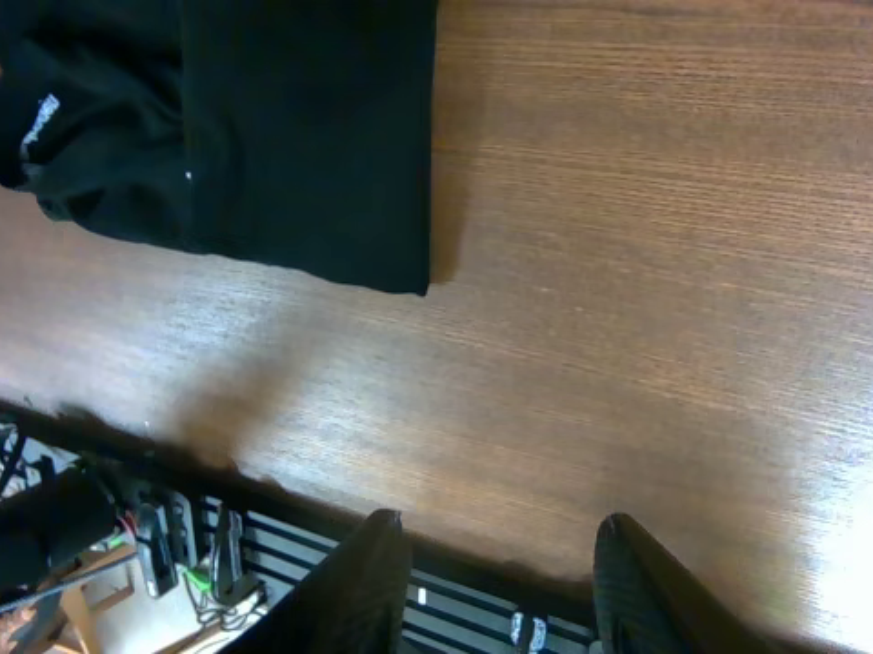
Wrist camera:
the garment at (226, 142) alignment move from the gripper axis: 15 cm left and 3 cm up
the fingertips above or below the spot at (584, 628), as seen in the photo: above
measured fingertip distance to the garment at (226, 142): 30 cm
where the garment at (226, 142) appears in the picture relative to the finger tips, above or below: above
